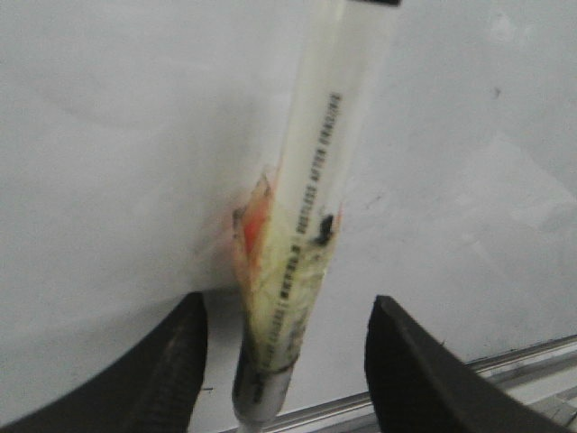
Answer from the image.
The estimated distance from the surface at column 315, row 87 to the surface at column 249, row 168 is 36 mm.
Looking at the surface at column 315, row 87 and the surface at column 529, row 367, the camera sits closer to the surface at column 315, row 87.
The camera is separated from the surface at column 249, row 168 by 109 mm.
